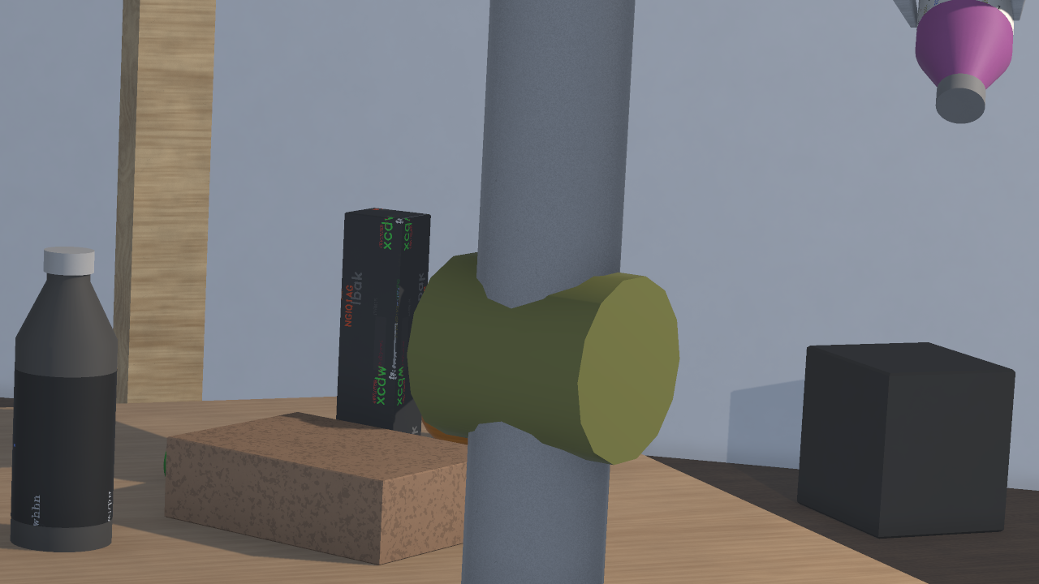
d(the bottle at <963, 52>, the box at <321, 486>) (feet):
1.6
d(pixel <617, 471>, pixel <1028, 45>) (feet):
10.9
d(pixel <7, 400>, pixel <121, 453>) (feet):
12.2
d(pixel <195, 212>, pixel <87, 253>) (feet):
7.0
farther item, pixel <1028, 45> vs the bottle at <963, 52>:
pixel <1028, 45>
pixel <121, 453> camera depth (feet):
7.1
the box at <321, 486> distance from viewpoint (feet):
6.2
depth to pixel <617, 471> (feet):
7.1
